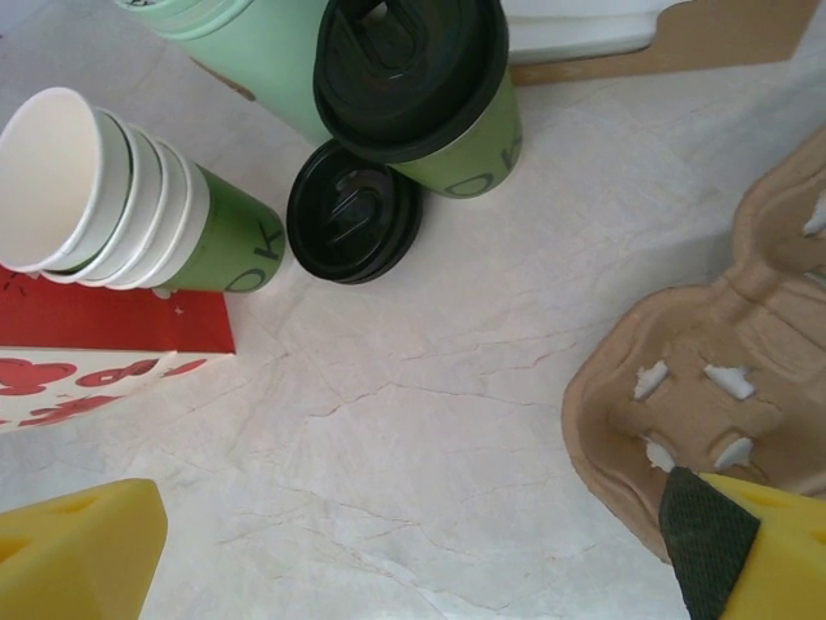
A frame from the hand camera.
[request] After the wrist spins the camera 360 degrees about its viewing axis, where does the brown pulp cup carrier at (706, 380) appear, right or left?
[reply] Right
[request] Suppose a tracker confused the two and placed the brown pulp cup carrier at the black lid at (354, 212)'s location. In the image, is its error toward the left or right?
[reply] Left
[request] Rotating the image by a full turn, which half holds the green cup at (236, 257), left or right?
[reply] Left
